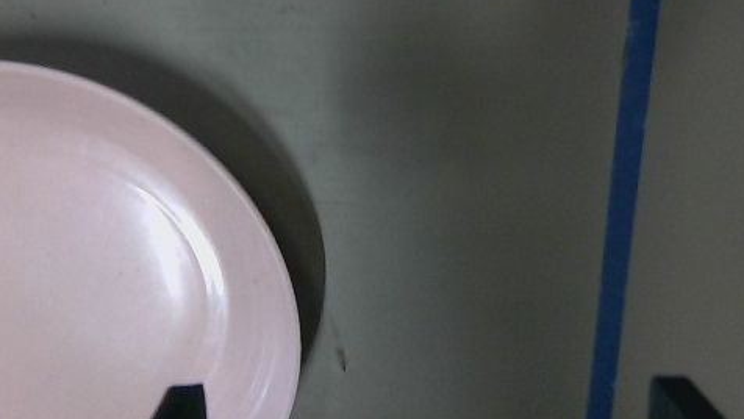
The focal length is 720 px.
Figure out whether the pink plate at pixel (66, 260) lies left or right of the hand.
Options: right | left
left

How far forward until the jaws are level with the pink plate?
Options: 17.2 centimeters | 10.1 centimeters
10.1 centimeters

